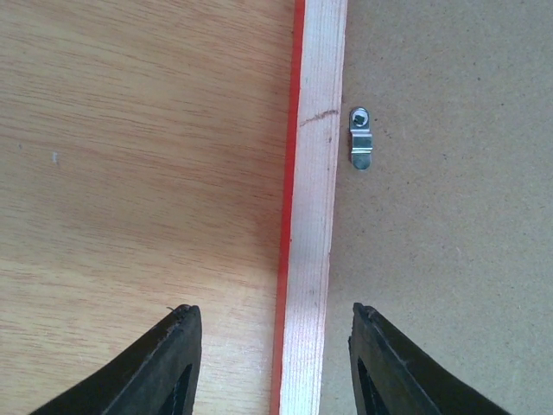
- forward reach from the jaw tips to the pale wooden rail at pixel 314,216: 3.7 centimetres
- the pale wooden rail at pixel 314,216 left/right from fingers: 1.3 centimetres right
